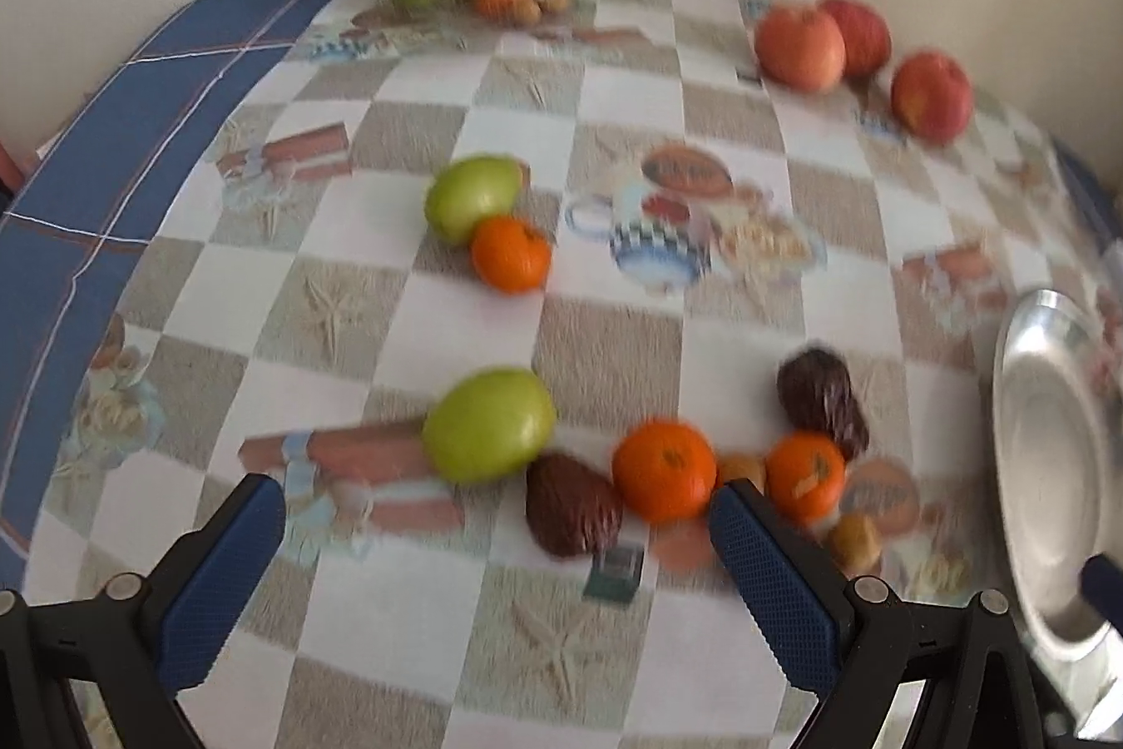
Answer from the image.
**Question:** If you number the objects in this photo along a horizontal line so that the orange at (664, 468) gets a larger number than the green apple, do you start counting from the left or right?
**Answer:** left

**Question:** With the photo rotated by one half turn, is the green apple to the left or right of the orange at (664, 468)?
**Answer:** right

